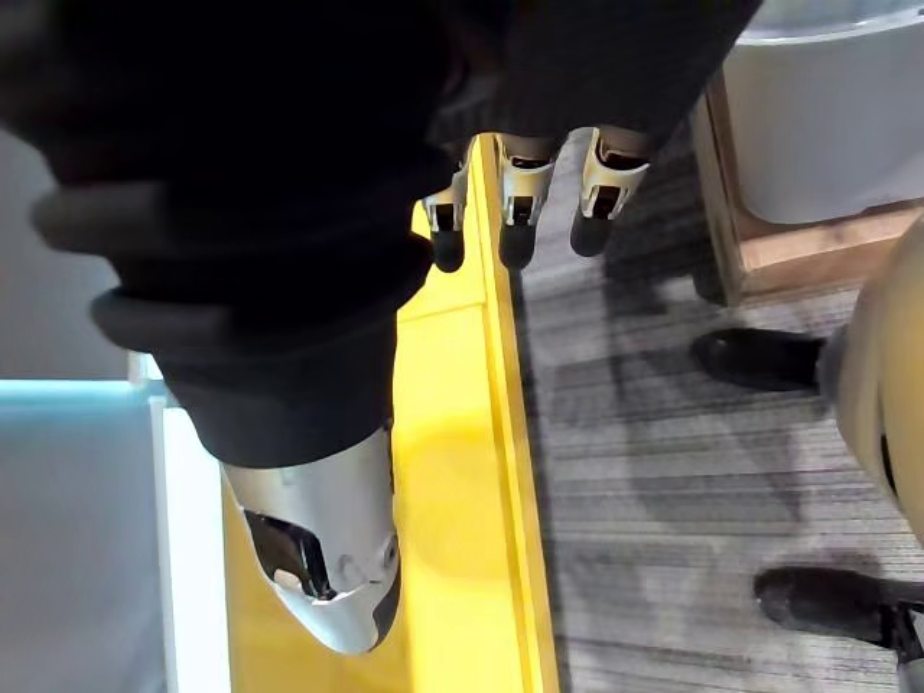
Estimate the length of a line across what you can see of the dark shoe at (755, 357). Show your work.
Real size ≈ 6.7 cm
Opposite edges: (752, 387), (759, 330)
Apparent size = √((759 - 752)² + (387 - 330)²) = 57 px
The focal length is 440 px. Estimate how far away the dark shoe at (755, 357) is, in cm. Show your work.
Distance = focal length × real size / apparent size = 440 × 6.7 / 57 = 51.7 cm
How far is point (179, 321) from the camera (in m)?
0.049
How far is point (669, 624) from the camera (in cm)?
54.1
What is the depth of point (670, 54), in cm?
7.0
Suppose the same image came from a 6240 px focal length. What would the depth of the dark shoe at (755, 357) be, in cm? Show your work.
Distance = focal length × real size / apparent size = 6240 × 6.7 / 57 = 733.5 cm
